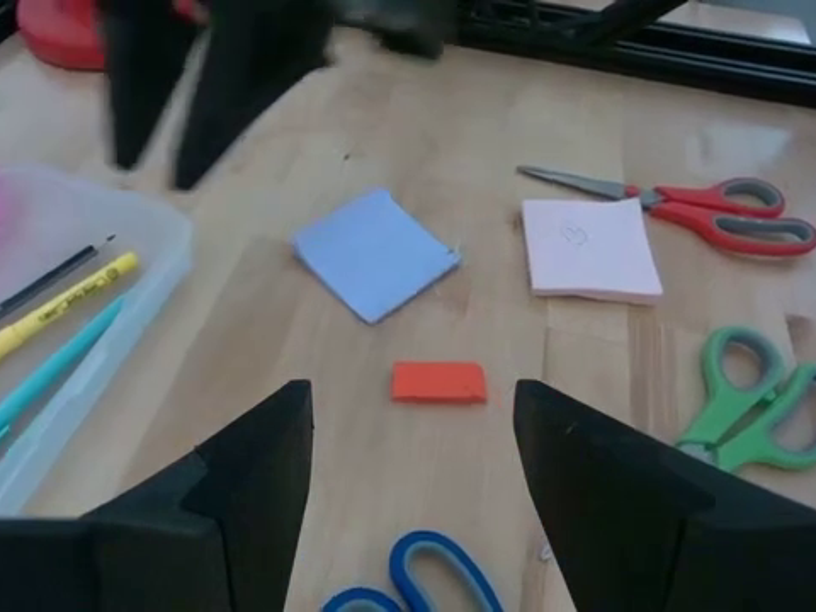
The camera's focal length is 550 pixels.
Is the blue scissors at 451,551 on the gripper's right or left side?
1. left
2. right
2. right
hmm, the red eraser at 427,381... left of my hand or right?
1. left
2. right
2. right
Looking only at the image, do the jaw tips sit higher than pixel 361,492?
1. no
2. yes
2. yes
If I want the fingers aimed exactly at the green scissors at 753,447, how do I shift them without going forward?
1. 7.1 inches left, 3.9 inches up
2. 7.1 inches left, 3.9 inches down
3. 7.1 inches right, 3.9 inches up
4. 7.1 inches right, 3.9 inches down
4. 7.1 inches right, 3.9 inches down
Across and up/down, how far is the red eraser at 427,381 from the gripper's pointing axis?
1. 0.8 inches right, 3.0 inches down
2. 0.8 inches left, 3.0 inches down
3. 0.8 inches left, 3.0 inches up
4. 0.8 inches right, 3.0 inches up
1. 0.8 inches right, 3.0 inches down
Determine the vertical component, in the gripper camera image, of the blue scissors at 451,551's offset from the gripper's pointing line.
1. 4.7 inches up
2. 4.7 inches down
2. 4.7 inches down
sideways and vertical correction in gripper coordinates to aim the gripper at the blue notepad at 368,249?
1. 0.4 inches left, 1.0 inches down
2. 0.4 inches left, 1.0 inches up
1. 0.4 inches left, 1.0 inches down
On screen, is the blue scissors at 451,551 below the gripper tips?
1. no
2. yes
2. yes
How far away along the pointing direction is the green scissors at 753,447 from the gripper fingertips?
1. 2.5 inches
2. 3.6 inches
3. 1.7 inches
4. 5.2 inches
4. 5.2 inches
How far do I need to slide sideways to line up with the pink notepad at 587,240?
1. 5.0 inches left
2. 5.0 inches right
2. 5.0 inches right
